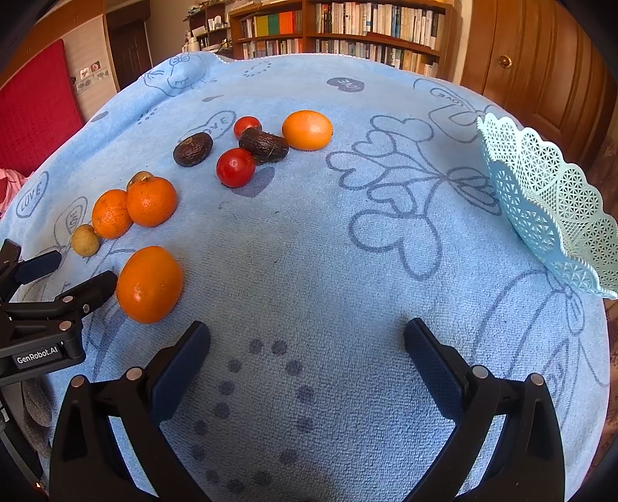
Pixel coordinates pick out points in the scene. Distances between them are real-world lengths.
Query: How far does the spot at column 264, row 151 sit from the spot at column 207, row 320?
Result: Roughly 12.2 cm
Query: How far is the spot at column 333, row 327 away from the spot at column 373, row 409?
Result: Roughly 4.3 cm
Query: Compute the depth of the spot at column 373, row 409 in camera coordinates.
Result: Roughly 8.4 cm
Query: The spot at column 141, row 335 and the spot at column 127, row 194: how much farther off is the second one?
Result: Roughly 4.0 cm
